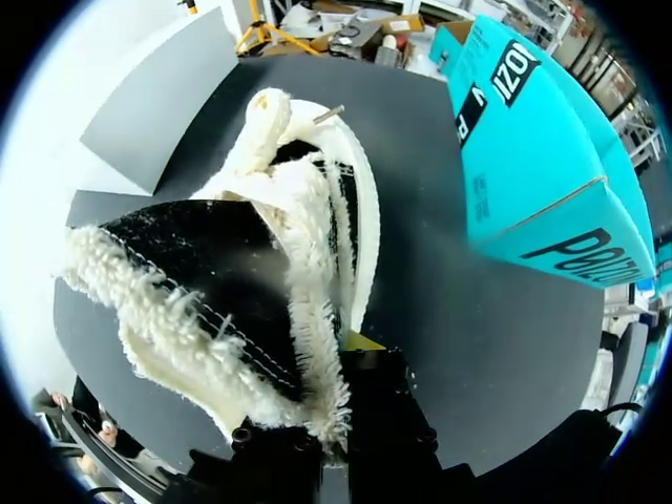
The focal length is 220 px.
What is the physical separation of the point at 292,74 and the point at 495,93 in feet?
0.907

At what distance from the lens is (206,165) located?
0.706 ft

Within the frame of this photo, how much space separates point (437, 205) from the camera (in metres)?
0.203

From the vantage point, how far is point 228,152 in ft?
0.718

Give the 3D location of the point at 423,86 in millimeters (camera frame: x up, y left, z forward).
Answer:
(245, -130, 251)

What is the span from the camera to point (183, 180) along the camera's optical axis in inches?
8.32

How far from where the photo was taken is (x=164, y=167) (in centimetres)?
21.5

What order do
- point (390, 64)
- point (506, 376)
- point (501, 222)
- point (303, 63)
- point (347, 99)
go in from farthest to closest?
point (390, 64), point (303, 63), point (347, 99), point (506, 376), point (501, 222)

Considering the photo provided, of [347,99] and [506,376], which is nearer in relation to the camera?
[506,376]

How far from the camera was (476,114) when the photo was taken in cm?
17.4

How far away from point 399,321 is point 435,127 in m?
0.230

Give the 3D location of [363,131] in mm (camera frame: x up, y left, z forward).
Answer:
(131, -30, 223)

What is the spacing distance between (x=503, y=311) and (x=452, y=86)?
314mm

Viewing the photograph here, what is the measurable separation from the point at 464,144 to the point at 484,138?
0.048 m

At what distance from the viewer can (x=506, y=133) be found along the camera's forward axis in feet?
0.412

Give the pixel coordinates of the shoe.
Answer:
(200, 263)

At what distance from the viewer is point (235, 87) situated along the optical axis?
249 mm

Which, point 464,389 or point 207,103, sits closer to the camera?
point 464,389
